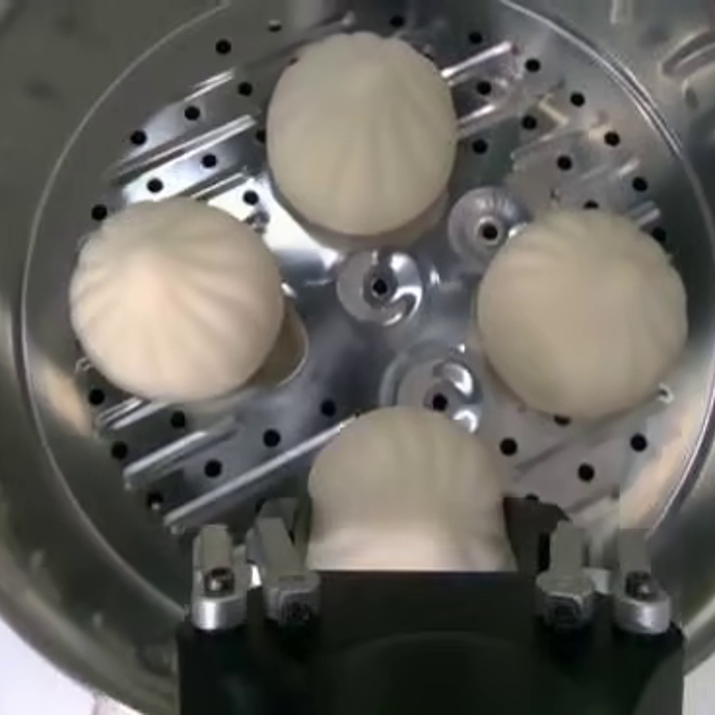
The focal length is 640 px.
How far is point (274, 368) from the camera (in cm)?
25.2
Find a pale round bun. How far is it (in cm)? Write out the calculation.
Pixel: (173, 288)
Endpoints: (70, 300), (282, 300)
Size in the image = 282 - 70 = 212 px
Physical size ≈ 7.4 cm
Depth = focal length * physical size / size in the image = 640 * 7.4 / 212 = 22.3 cm
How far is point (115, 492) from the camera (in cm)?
24.0
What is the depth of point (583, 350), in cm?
21.6
